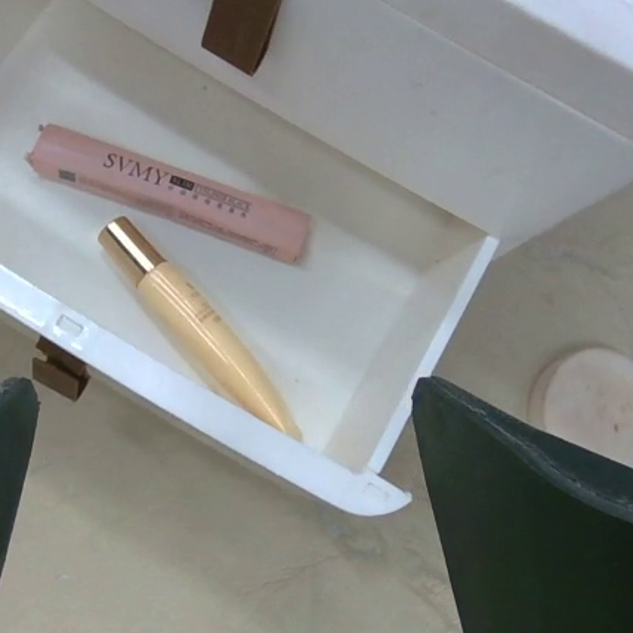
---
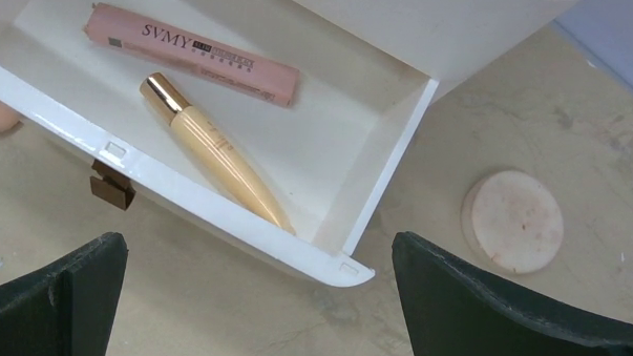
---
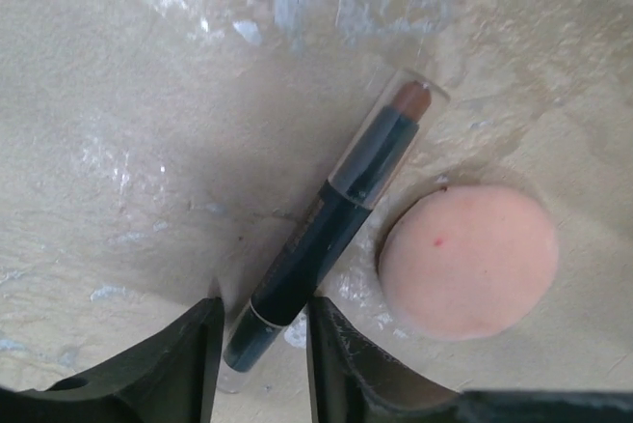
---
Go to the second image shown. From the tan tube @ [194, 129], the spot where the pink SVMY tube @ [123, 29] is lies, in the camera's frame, 0.043 meters to the left, 0.060 meters up and 0.004 meters forward.
